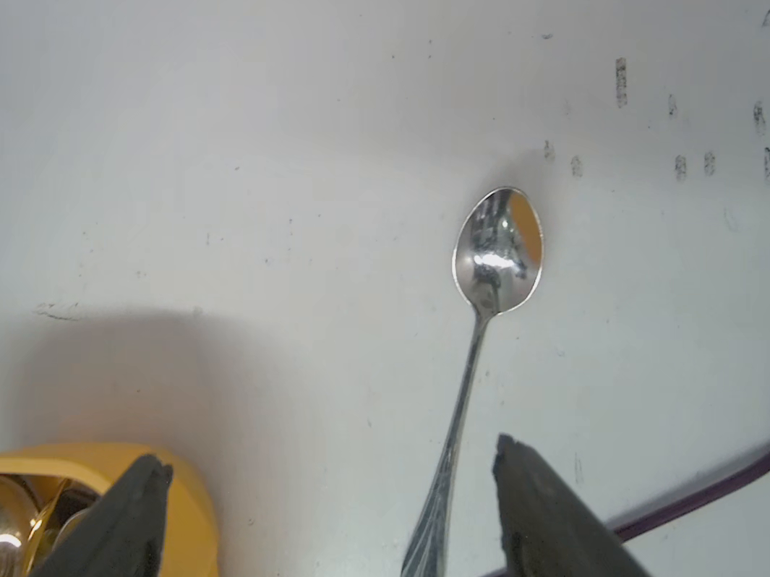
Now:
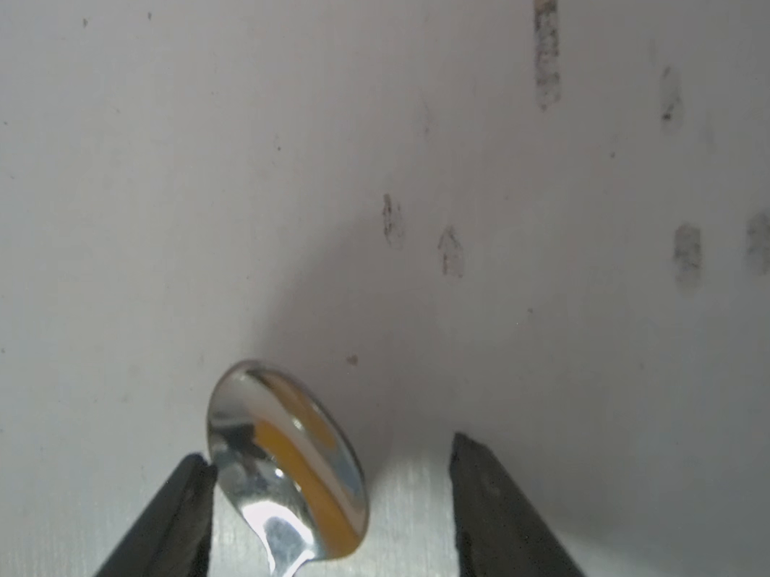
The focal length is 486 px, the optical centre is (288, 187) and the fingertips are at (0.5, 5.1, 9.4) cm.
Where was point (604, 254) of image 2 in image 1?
[645, 167]
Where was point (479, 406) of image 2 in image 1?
[588, 235]
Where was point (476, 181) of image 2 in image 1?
[589, 136]
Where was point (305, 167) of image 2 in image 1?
[505, 127]
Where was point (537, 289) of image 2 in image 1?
[616, 182]
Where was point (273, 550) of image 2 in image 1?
[477, 310]
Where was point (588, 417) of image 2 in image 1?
[638, 237]
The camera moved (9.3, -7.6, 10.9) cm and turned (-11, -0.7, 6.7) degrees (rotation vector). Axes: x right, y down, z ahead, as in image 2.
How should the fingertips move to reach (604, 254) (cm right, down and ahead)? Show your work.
Same point in image 1: (645, 167)
Lens distortion: small
With the camera's turn undone = (645, 167) rotated by (11, 0.7, -6.7) degrees = (657, 27)
Parallax in y = 27 − 254 = -227 px
Pixels from centre = 27 − 187 = -160 px
Depth = (focal length × move down − pixels from centre × move ahead) ÷ parallax = (486 × (-7.6) − (-160) × 10.9) ÷ (-227) = (-3693.6 − (-1744)) ÷ (-227) = -1949.6 ÷ (-227) = 8.6 cm
Right of the camera = (x − centre x) × depth ÷ focal length = (604 − 288) × 8.6 ÷ 486 = 5.6 cm
Down from the camera = (y − centre y) × depth ÷ focal length = (254 − 187) × 8.6 ÷ 486 = 1.2 cm
Offset = (right, down, depth) − fingertips = (5.6, 1.2, 8.6) − (0.5, 5.1, 9.4) = (5.1, -3.9, -0.8) cm
Between the fingers? no
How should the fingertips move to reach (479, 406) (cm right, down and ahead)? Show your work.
Same point in image 1: (588, 235)
Lens distortion: small
With the camera's turn undone = (588, 235) rotated by (11, 0.7, -6.7) degrees = (596, 105)
Parallax in y = 105 − 406 = -301 px
Pixels from centre = 105 − 187 = -82 px
Depth = (focal length × move down − pixels from centre × move ahead) ÷ parallax = (486 × (-7.6) − (-82) × 10.9) ÷ (-301) = (-3693.6 − (-893.8)) ÷ (-301) = -2799.8 ÷ (-301) = 9.3 cm
Right of the camera ≈ 3.6 cm
Down from the camera ≈ 3.9 cm
Offset = (right, down, depth) − fingertips = (3.6, 3.9, 9.3) − (0.5, 5.1, 9.4) = (3.1, -1.2, -0.1) cm
Between the fingers? maybe
